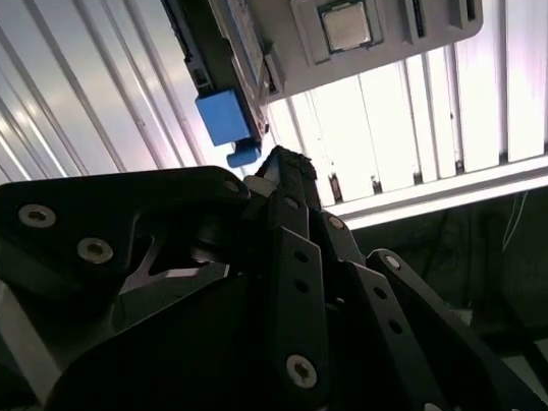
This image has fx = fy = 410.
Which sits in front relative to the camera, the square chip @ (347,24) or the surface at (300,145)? The square chip @ (347,24).
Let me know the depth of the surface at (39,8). 0.319 m.
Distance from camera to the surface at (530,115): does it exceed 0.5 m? Nope.
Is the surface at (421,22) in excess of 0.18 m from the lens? Yep.
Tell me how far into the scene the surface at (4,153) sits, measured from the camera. 0.393 m.
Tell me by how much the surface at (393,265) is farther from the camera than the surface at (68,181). 0.038 m.
